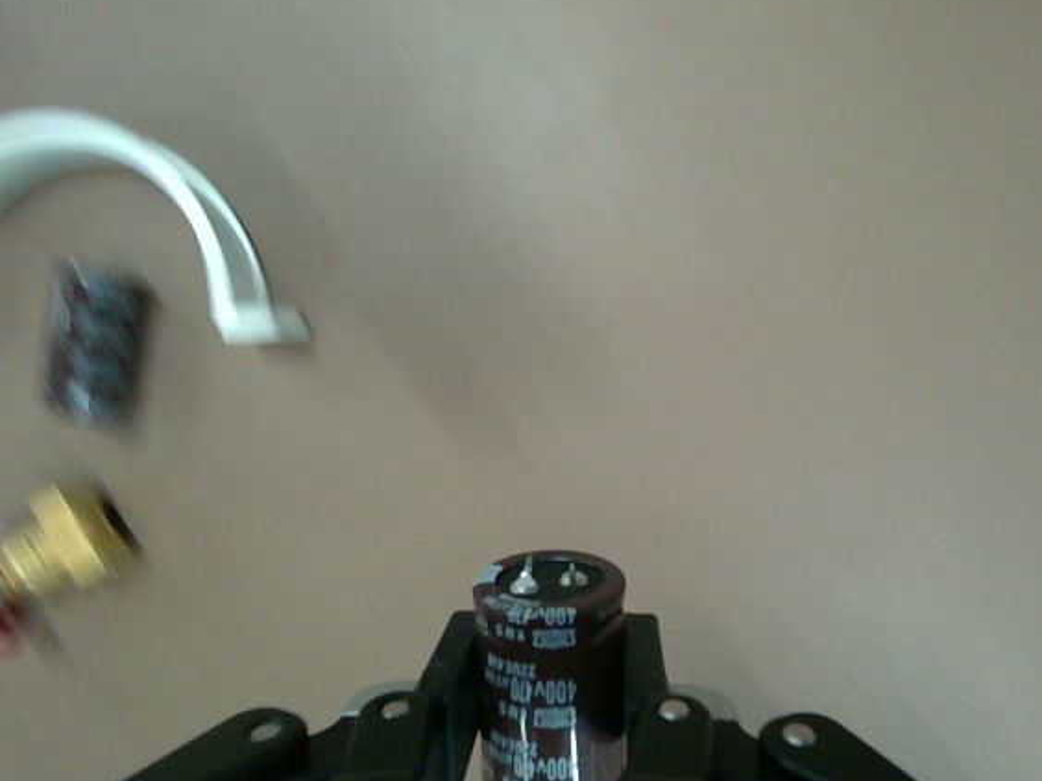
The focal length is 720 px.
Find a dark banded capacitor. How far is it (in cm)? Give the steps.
Position in the image: (100, 307)
Endpoints: (81, 422), (106, 269)
Size in pixels = √((106 − 81)² + (422 − 269)²) = 155 px
Actual size ≈ 6.6 cm
Depth = focal length × actual size / size in pixels = 720 × 6.6 / 155 = 30.7 cm
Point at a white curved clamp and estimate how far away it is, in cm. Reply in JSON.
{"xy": [47, 143], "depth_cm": 30.3}
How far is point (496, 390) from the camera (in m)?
0.302
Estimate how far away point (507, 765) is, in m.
0.136
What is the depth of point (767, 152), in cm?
28.5
